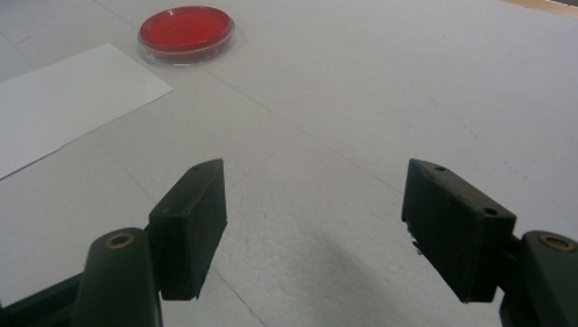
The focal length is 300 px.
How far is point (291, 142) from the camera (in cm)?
17.9
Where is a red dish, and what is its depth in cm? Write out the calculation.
Pixel: (187, 33)
Endpoints: (139, 34), (232, 34)
Apparent span = 232 − 139 = 93 px
True span ≈ 7.6 cm
Distance from the camera = focal length × true span ÷ apparent span = 300 × 7.6 ÷ 93 = 24.5 cm
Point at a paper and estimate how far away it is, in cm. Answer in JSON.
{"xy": [62, 96], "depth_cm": 21.2}
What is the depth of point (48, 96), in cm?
21.2
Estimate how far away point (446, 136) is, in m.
0.182
